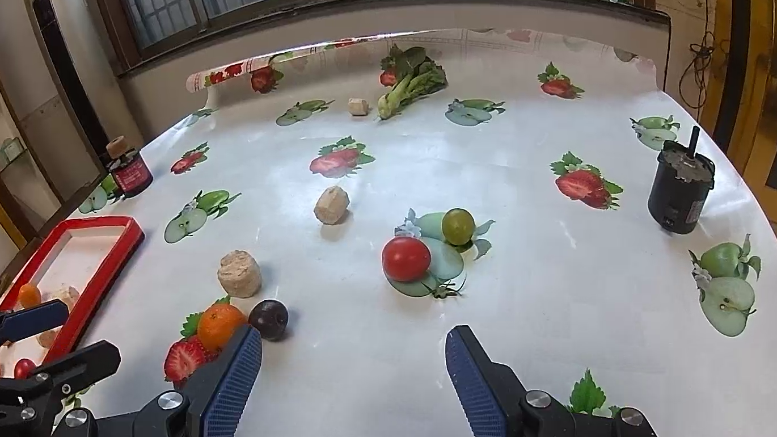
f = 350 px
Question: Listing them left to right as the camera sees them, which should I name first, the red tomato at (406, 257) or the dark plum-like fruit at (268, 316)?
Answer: the dark plum-like fruit

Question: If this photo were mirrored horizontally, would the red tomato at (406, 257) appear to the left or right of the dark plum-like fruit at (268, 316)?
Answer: left

